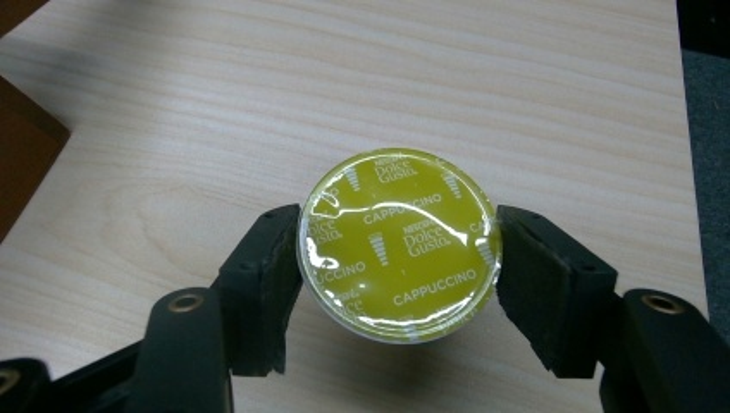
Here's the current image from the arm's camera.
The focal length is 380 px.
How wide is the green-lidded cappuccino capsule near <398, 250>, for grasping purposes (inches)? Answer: I'd say 1.8 in.
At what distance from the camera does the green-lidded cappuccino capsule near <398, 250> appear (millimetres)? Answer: I'd estimate 81 mm.
